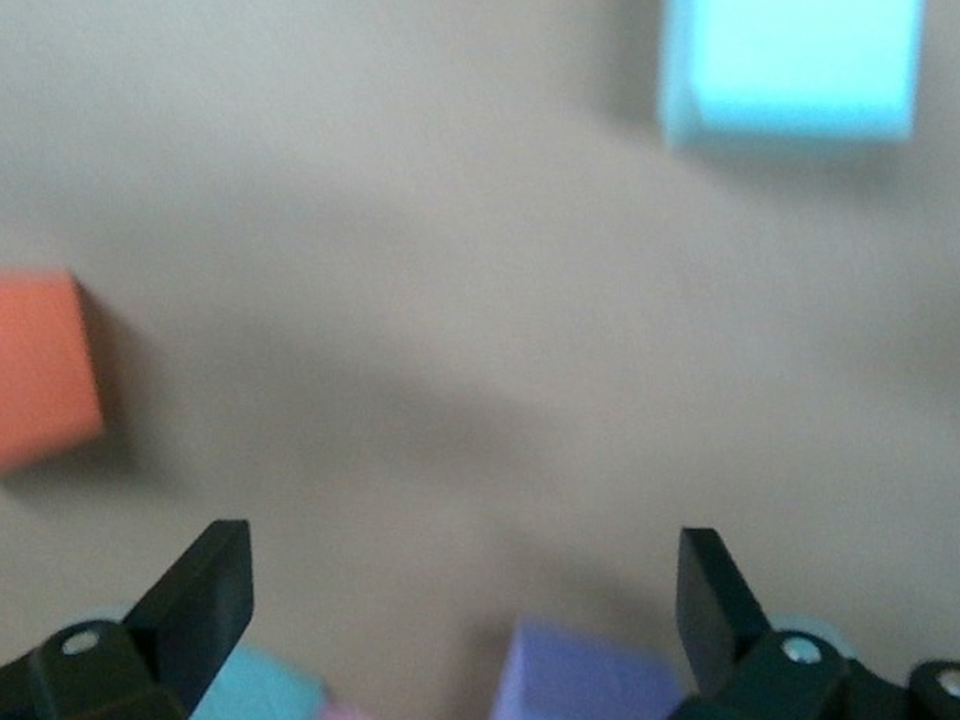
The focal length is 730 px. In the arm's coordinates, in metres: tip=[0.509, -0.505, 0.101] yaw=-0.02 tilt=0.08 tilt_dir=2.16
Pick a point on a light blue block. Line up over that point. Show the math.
Light blue block: at (254, 700)
Where the gripper would land: (498, 449)
Offset right in the image ≈ -0.090 m
Offset up in the image ≈ -0.088 m
Image right, in the arm's axes = (cos(yaw), sin(yaw)) = (cos(-0.02), sin(-0.02)) = (1.000, -0.020)
Image up, in the arm's axes = (-sin(yaw), cos(yaw)) = (0.020, 1.000)
Move = offset right · image right + offset up · image up = -0.090 · (1.000, -0.020) + (-0.088) · (0.020, 1.000) = (-0.092, -0.086) m
Target = tip + move = (0.509, -0.505) + (-0.092, -0.086) = (0.417, -0.591) m
Length of the move = √((-0.092)² + (-0.086)²) = 0.126 m
Lined up before the move (within 0.02 m)? 0.126 ≥ 0.02, so no
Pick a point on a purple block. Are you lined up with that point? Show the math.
Purple block: at (591, 681)
Where the gripper would land: (498, 449)
Offset right in the image ≈ 0.031 m
Offset up in the image ≈ -0.072 m
Image right, in the arm's axes = (cos(yaw), sin(yaw)) = (cos(-0.02), sin(-0.02)) = (1.000, -0.020)
Image up, in the arm's axes = (-sin(yaw), cos(yaw)) = (0.020, 1.000)
Move = offset right · image right + offset up · image up = 0.031 · (1.000, -0.020) + (-0.072) · (0.020, 1.000) = (0.030, -0.073) m
Target = tip + move = (0.509, -0.505) + (0.030, -0.073) = (0.539, -0.578) m
Length of the move = √(0.030² + (-0.073)²) = 0.079 m
Lined up (within 0.02 m)? 0.079 ≥ 0.02, so no
